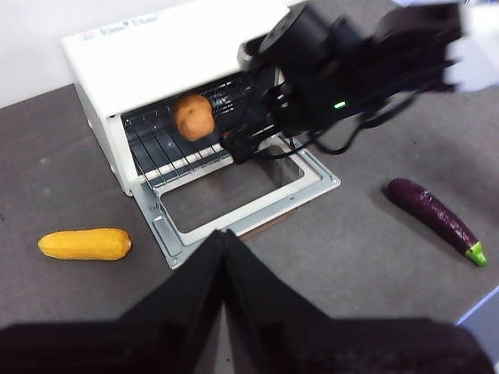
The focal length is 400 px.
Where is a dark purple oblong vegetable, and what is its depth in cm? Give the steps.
Location: (407, 194)
Edges: (433, 230), (448, 209)
Span in pixels = sqrt((448 - 433)^2 + (230 - 209)^2) = 26 px
Real span ≈ 3.7 cm
Distance from the camera = focal length * real span / span in pixels = 400 * 3.7 / 26 = 56.9 cm
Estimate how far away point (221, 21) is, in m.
0.633
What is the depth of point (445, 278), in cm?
56.0
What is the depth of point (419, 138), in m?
0.735
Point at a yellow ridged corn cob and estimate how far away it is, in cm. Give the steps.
Location: (102, 243)
Edges: (38, 244), (130, 244)
Span in pixels = 130 - 38 = 92 px
Real span ≈ 13.4 cm
Distance from the camera = focal length * real span / span in pixels = 400 * 13.4 / 92 = 58.3 cm
